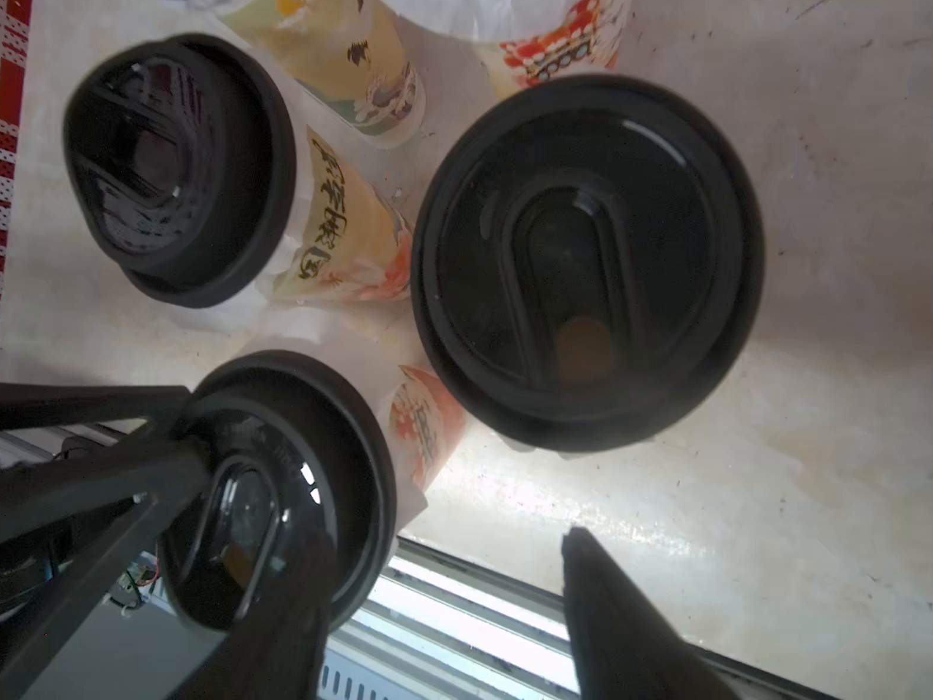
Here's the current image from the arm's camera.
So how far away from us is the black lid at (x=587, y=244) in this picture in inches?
3.7 in.
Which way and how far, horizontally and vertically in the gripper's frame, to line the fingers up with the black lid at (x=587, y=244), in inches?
Right 1.3 in, up 2.5 in.
